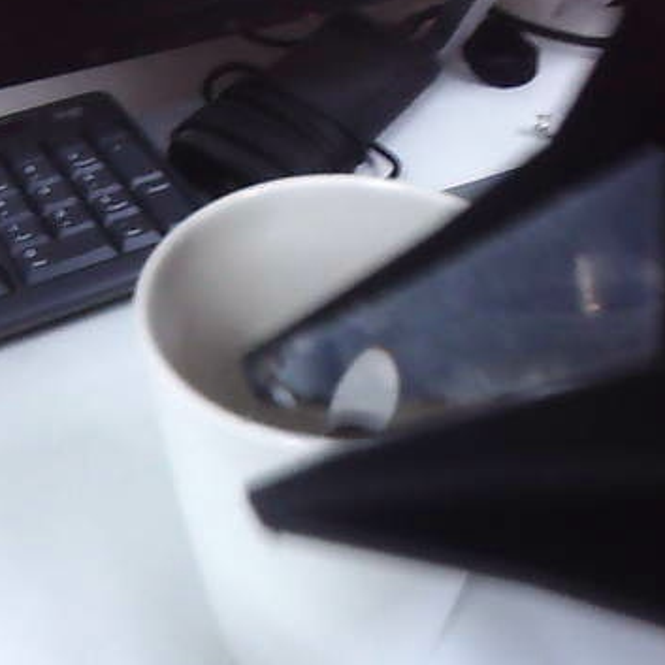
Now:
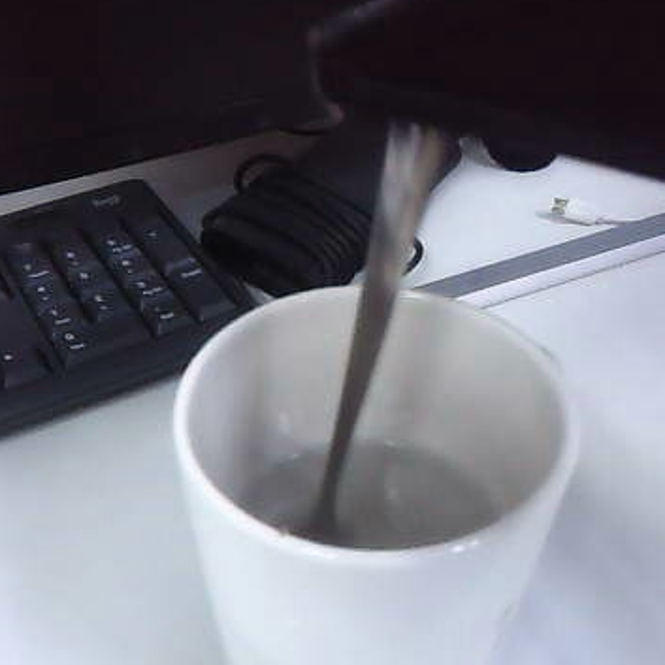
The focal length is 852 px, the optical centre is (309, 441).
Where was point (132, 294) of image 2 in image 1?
[97, 209]
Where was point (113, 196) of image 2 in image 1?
[76, 108]
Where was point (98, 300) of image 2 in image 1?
[61, 215]
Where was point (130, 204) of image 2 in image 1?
[94, 116]
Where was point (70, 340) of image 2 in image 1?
[32, 256]
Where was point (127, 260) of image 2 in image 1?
[90, 174]
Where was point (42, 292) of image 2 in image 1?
[1, 207]
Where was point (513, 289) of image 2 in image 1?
hidden
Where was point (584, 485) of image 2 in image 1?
hidden
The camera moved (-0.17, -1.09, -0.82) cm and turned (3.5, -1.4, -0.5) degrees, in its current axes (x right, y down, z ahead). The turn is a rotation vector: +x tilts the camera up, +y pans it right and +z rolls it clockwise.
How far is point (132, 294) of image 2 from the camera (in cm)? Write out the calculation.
Same point in image 1: (97, 209)
Lens distortion: small
Corrected for the turn = (97, 209) rotated by (-3.5, 1.4, 0.5) degrees = (124, 264)
Parallax in y = 264 − 294 = -30 px
Pixels from centre = 264 − 441 = -177 px
Depth = (focal length × move down − pixels from centre × move ahead) ÷ parallax = (852 × (-1.09) − (-177) × (-0.82)) ÷ (-30) = (-928.68 − 145.14) ÷ (-30) = -1073.82 ÷ (-30) = 35.8 cm
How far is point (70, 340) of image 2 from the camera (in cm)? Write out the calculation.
Same point in image 1: (32, 256)
Lens distortion: small
Corrected for the turn = (32, 256) rotated by (-3.5, 1.4, 0.5) degrees = (59, 309)
Parallax in y = 309 − 340 = -31 px
Pixels from centre = 309 − 441 = -132 px
Depth = (focal length × move down − pixels from centre × move ahead) ÷ parallax = (852 × (-1.09) − (-132) × (-0.82)) ÷ (-31) = (-928.68 − 108.24) ÷ (-31) = -1036.92 ÷ (-31) = 33.4 cm
